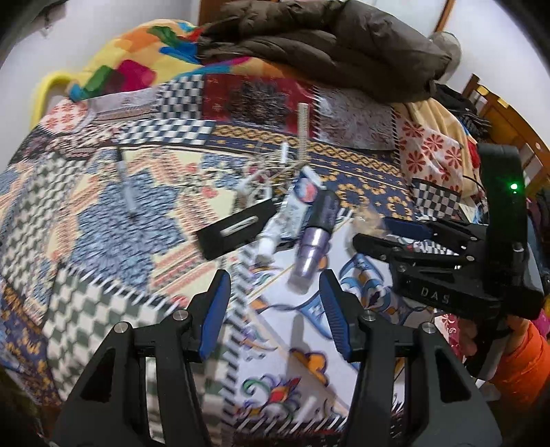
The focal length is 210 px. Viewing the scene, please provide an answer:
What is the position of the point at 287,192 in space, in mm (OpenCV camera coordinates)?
(11, -27, 194)

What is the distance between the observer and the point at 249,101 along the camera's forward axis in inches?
12.64

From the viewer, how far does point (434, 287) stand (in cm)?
9.1

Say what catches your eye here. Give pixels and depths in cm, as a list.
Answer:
- toothpaste tube [292,209]: 18.6 cm
- purple-and-black tube [315,234]: 16.9 cm

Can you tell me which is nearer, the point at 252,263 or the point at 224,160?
the point at 252,263

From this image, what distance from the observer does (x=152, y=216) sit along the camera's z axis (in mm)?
174

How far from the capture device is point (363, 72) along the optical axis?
263 mm

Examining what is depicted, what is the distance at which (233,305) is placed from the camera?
5.83 inches

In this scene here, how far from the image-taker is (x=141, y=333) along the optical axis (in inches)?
2.45

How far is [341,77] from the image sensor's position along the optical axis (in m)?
0.285

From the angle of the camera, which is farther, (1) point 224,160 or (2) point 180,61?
(2) point 180,61

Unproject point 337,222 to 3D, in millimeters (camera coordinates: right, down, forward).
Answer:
(62, 1, 206)

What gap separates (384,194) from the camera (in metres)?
0.245

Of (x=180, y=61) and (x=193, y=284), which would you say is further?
(x=180, y=61)

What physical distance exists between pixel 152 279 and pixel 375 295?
19.3 centimetres

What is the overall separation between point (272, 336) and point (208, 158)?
19.0 centimetres

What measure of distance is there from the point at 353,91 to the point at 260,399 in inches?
17.28

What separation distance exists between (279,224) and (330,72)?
0.937ft
